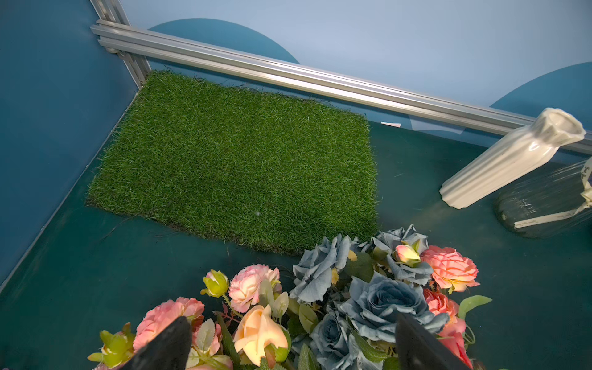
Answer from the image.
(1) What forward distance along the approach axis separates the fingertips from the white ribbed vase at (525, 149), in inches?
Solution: approximately 8.5 in
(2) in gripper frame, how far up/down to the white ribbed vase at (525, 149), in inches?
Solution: 0.8 in up
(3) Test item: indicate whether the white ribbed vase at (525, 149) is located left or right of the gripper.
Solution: right
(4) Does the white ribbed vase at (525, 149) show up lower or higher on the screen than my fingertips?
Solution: higher
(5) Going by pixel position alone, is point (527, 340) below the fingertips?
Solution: yes
